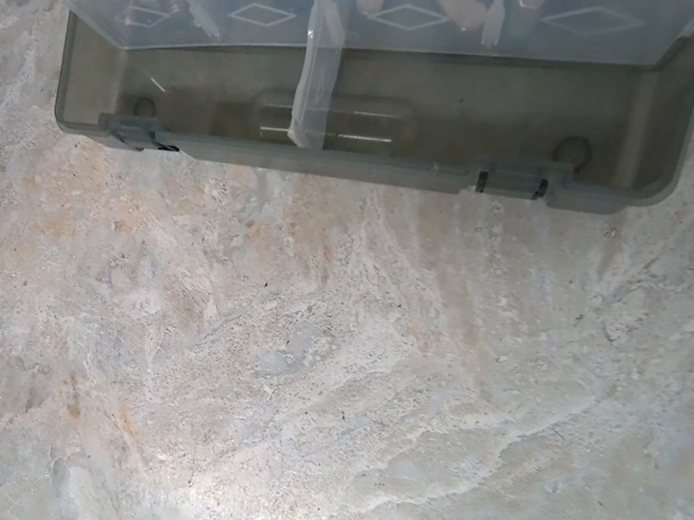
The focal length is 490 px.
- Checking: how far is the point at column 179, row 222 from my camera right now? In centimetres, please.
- Roughly 30.2 cm.
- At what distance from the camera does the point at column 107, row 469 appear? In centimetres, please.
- Roughly 29.1 cm.
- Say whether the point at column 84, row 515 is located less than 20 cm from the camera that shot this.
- No.
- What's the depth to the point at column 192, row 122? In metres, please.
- Roughly 0.306 m.
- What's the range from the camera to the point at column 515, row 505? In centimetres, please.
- Roughly 25.6 cm.
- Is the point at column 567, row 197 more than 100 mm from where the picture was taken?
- Yes.
